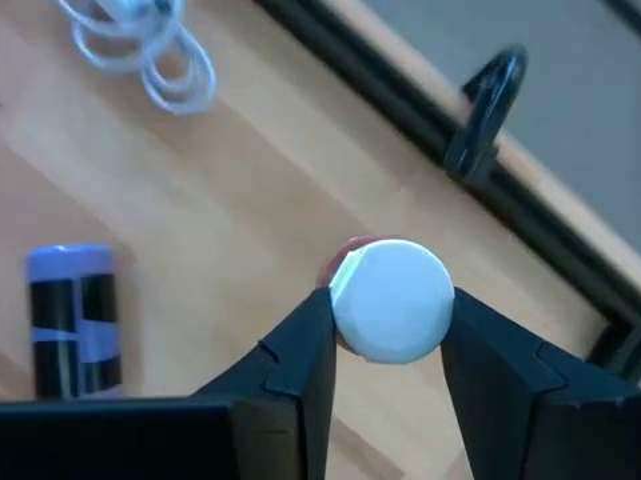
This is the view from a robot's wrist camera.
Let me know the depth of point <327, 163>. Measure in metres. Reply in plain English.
The z-distance from the camera to point <327, 163> is 0.236 m.
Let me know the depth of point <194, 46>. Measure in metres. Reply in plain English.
The z-distance from the camera to point <194, 46> is 0.205 m.
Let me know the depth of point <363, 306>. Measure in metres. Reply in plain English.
The z-distance from the camera to point <363, 306> is 0.094 m.
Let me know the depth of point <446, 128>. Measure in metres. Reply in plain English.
The z-distance from the camera to point <446, 128> is 0.226 m.
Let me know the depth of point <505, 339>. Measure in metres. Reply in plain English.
The z-distance from the camera to point <505, 339> is 0.073 m.
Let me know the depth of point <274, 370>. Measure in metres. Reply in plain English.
The z-distance from the camera to point <274, 370> is 0.066 m.
